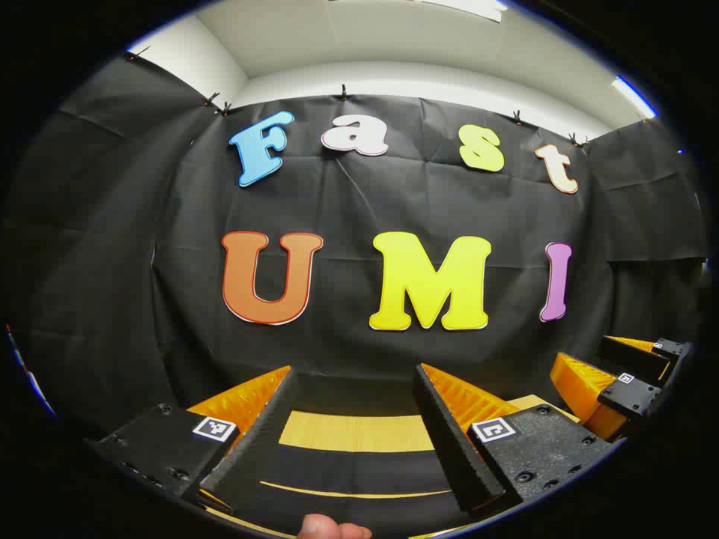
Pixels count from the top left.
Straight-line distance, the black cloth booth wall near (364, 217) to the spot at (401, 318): 30.3 cm.
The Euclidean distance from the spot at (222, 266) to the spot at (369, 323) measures 42.8 cm.
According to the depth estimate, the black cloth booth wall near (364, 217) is 59.6 cm from the camera.
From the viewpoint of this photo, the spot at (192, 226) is 58.2 cm away.
